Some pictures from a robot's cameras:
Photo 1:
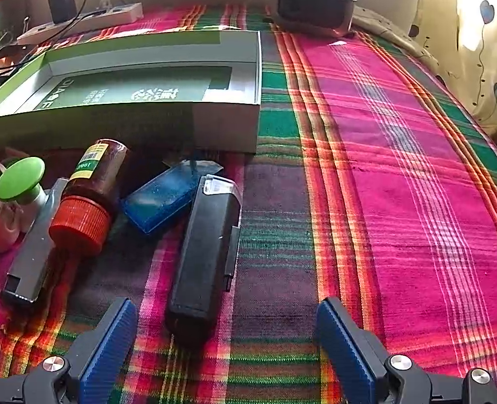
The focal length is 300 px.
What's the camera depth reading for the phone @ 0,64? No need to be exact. Close to 309 mm.
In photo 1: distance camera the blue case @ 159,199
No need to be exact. The blue case @ 159,199 sits about 140 mm away.
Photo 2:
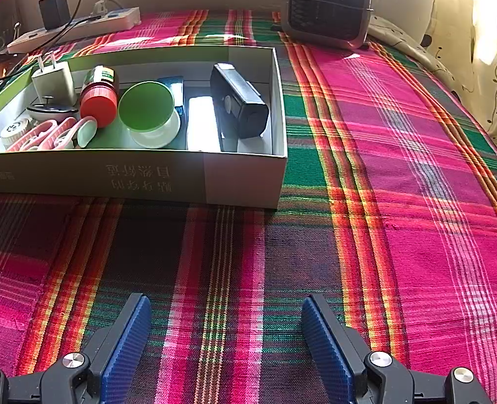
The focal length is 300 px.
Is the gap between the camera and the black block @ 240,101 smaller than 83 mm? nope
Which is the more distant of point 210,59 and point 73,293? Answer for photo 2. Point 210,59 lies farther out.
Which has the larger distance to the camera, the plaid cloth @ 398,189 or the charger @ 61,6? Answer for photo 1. I think the charger.
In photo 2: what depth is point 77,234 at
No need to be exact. The camera is 141 mm from point 77,234.
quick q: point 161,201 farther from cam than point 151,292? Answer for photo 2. yep
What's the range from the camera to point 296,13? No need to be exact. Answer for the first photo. Point 296,13 sits about 364 mm away.
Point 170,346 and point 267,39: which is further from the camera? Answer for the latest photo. Point 267,39, it's more distant.
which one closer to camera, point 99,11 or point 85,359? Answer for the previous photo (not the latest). It's point 85,359.
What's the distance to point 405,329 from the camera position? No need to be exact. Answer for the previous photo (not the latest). About 115 mm.
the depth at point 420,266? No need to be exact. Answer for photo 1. Close to 138 mm.
